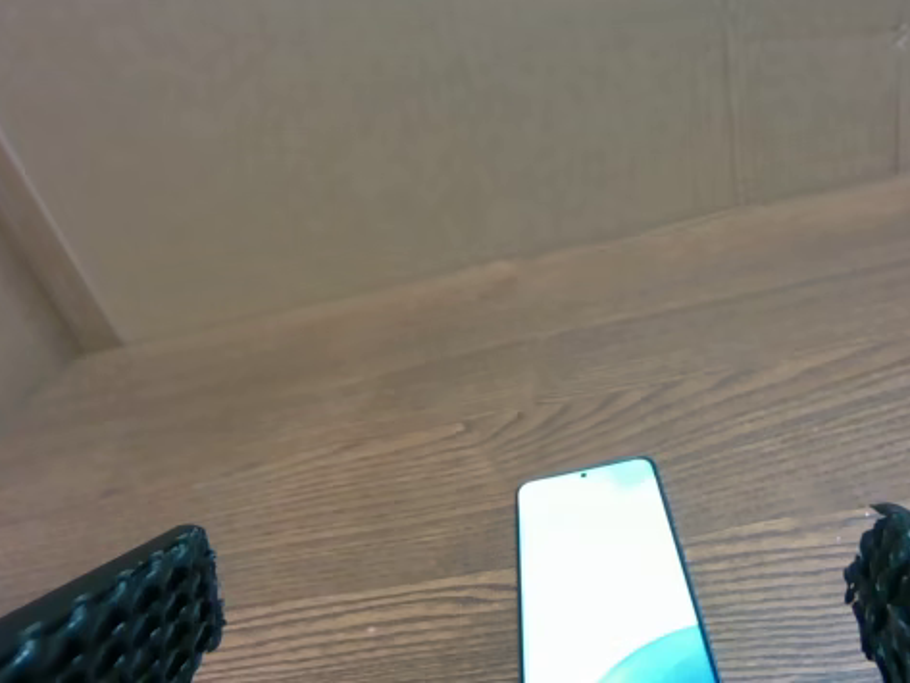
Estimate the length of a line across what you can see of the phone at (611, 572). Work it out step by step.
True size ≈ 7.4 cm
Opposite edges: (521, 575), (686, 570)
Apparent size = √((686 - 521)² + (575 - 570)²) = 165 px
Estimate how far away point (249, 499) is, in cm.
39.7
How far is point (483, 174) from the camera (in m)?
0.587
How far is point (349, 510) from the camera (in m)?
0.365
